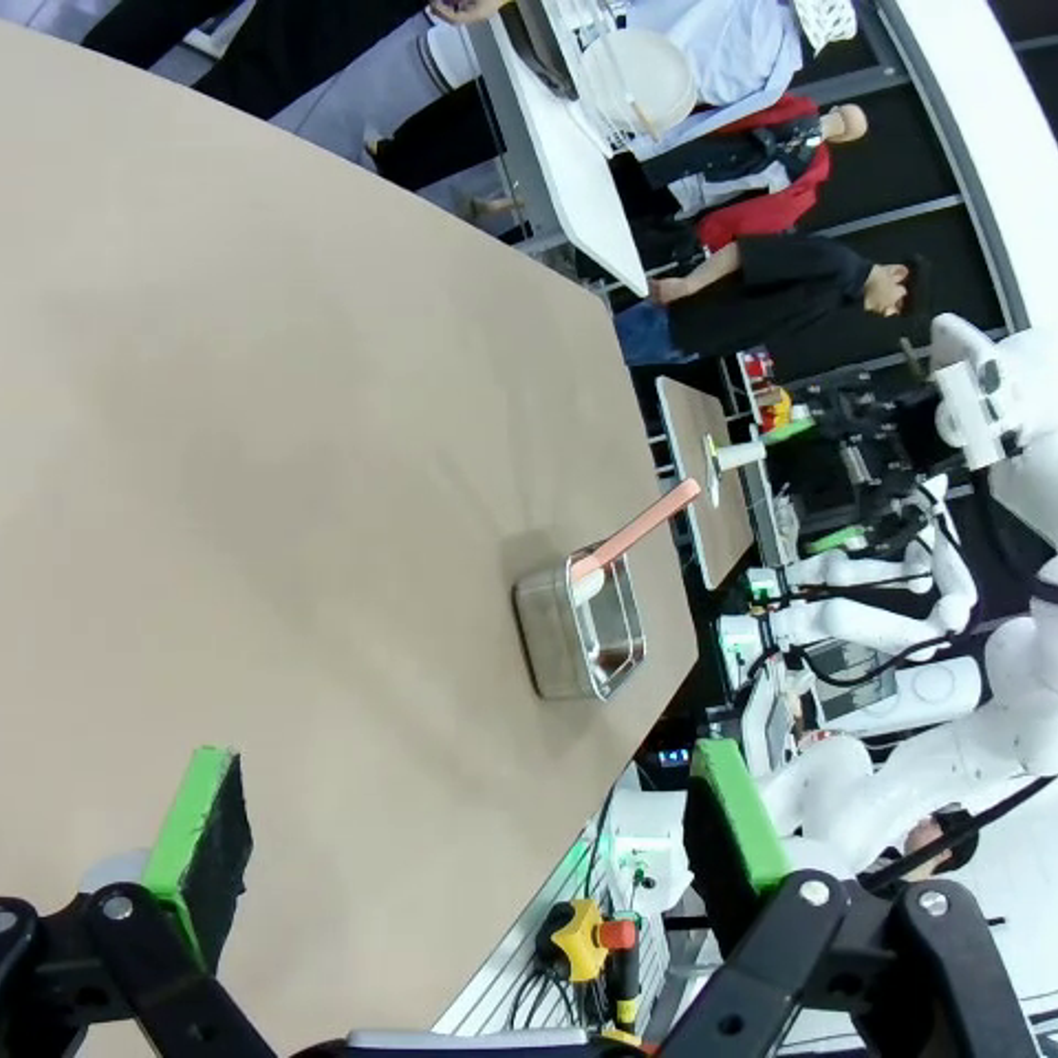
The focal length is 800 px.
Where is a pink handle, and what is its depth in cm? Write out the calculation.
Pixel: (686, 490)
Edge pixels: (571, 579), (697, 483)
Span in pixels = √((697 − 571)² + (579 − 483)²) = 158 px
Physical span ≈ 13.5 cm
Depth = focal length × physical span ÷ span in pixels = 800 × 13.5 ÷ 158 = 68.4 cm
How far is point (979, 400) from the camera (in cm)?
49.4
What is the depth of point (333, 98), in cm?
237.8
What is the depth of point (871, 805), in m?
0.909
